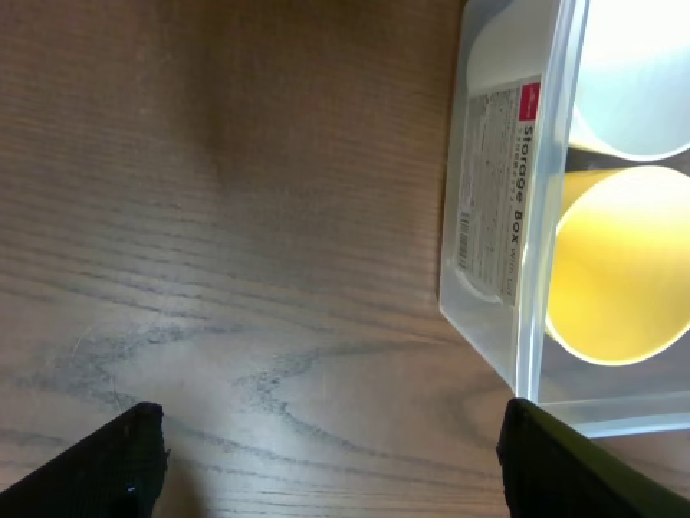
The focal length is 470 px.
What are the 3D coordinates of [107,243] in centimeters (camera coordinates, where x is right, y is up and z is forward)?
(-11.1, 0.7, 21.2)

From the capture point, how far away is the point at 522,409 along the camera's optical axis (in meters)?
0.089

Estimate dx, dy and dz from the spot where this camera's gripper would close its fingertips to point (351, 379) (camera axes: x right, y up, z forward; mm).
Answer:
(9, -33, 165)

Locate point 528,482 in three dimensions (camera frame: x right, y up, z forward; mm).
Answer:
(33, -40, 85)

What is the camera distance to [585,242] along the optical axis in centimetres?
21.0

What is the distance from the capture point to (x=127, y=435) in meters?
0.078

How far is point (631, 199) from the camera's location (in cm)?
18.7

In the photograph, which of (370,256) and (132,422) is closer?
(132,422)

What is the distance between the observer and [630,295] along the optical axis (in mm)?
196

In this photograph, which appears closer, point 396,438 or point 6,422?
point 6,422

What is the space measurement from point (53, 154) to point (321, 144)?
12.0 centimetres

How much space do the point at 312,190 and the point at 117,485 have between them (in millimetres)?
172

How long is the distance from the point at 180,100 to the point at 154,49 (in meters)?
0.023

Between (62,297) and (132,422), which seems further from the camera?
(62,297)

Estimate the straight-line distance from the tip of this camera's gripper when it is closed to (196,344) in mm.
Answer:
156

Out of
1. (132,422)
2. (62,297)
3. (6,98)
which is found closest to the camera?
(132,422)

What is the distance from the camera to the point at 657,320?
18.6 cm

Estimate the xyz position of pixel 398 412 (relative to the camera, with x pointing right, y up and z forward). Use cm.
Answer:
(3.1, -8.9, 27.2)

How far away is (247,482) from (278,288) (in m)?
0.115

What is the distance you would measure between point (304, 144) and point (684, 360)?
28.7 centimetres

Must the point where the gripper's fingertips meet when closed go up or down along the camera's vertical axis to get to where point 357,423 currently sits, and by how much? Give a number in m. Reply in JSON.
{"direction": "down", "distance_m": 0.060}

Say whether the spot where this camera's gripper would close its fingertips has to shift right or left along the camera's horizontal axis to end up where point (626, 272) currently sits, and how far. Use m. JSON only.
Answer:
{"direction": "right", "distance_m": 0.123}

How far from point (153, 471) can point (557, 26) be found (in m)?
0.163

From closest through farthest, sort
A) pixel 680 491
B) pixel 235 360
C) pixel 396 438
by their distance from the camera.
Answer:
pixel 235 360
pixel 396 438
pixel 680 491

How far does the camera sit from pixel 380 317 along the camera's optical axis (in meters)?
0.255

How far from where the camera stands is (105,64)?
19.5 cm

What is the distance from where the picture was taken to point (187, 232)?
0.220 m
